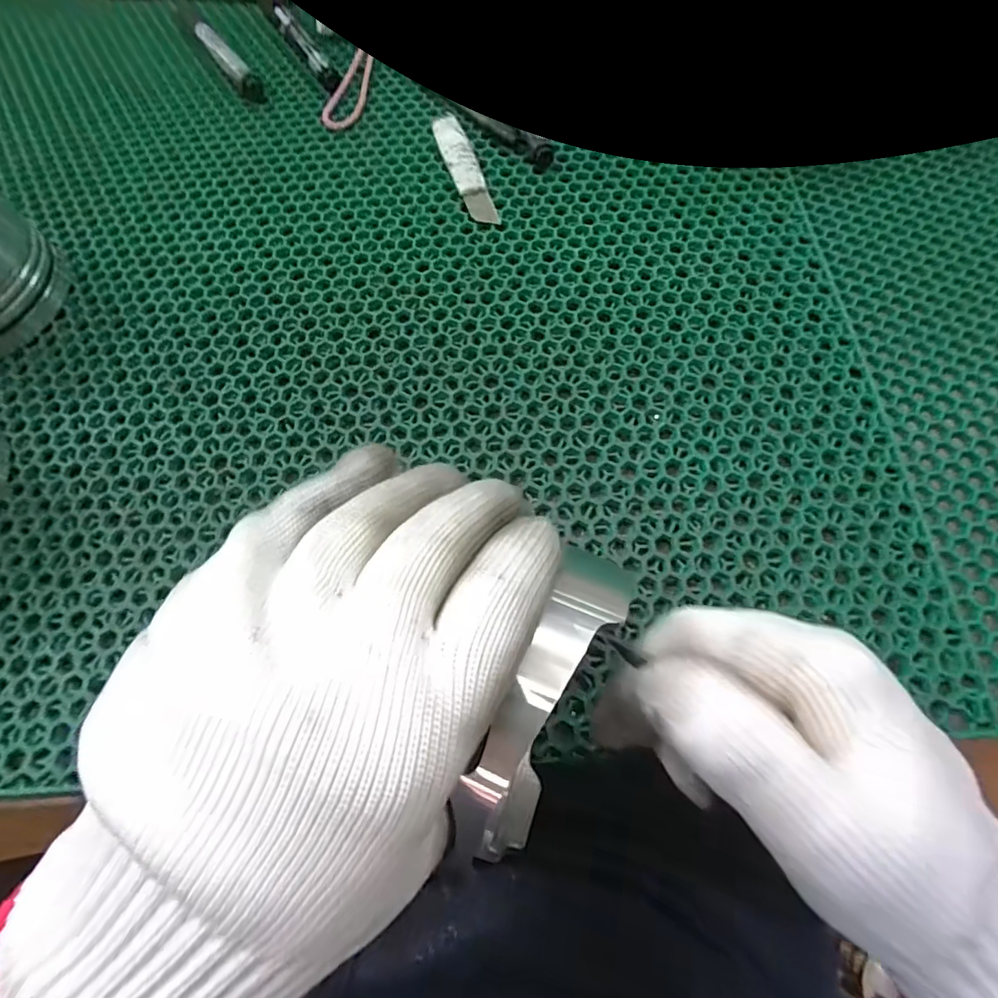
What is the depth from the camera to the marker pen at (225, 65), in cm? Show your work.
Edges: (195, 21), (261, 102)
True span across the view ≈ 8.3 cm
Apparent span = √((261 - 195)² + (102 - 21)²) = 104 px
Focal length ≈ 510 px
Depth = focal length × true span / apparent span = 510 × 8.3 / 104 = 40.7 cm
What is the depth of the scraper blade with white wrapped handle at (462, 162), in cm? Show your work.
Edges: (442, 116), (488, 224)
True span across the view ≈ 8.4 cm
Apparent span = √((488 - 442)² + (224 - 116)²) = 117 px
Depth = focal length × true span / apparent span = 510 × 8.4 / 117 = 36.6 cm
